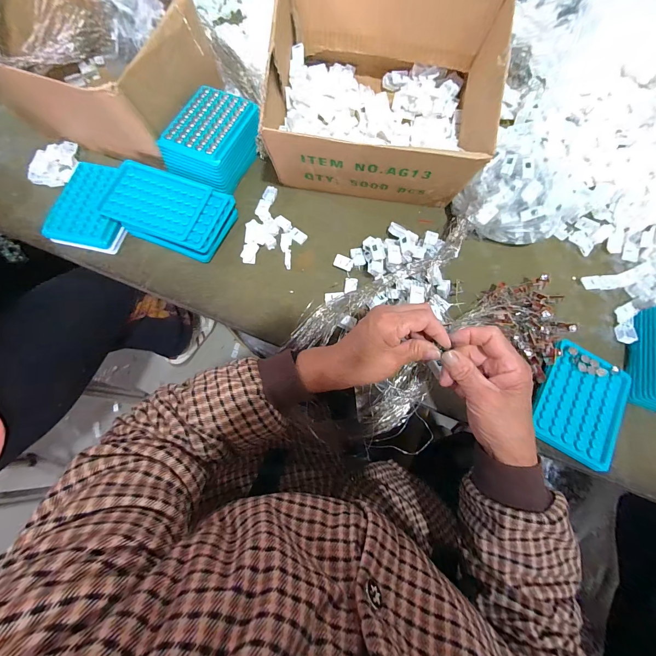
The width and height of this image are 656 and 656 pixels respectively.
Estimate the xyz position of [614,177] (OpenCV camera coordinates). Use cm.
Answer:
(46.3, -24.4, 50.2)

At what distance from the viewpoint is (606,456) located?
1.191 feet

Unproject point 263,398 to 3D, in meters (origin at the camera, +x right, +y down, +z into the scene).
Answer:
(-0.064, 0.069, 0.304)

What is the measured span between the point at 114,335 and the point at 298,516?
60.6 centimetres

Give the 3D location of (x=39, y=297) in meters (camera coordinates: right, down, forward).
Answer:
(-0.518, -0.055, 0.556)

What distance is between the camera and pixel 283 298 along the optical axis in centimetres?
43.8

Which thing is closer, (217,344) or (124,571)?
(124,571)

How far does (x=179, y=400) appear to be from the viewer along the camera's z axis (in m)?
0.311

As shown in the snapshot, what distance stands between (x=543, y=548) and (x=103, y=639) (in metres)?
0.340

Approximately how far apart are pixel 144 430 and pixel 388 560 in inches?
9.58

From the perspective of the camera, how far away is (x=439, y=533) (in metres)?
0.446

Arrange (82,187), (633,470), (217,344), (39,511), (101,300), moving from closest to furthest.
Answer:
(39,511)
(633,470)
(82,187)
(101,300)
(217,344)

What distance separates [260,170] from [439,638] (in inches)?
23.28

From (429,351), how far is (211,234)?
0.330 meters

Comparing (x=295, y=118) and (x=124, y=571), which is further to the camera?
(x=295, y=118)

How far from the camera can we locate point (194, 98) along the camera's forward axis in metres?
0.451

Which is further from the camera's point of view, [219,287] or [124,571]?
[219,287]

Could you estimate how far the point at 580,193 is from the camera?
50.4 centimetres

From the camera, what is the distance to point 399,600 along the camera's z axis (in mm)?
226

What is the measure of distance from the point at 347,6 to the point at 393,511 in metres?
0.654

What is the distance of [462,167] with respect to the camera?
15.00 inches

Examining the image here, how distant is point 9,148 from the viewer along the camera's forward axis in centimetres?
50.7

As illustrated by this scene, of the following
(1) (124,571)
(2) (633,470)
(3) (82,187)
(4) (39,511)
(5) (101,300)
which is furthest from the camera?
(5) (101,300)
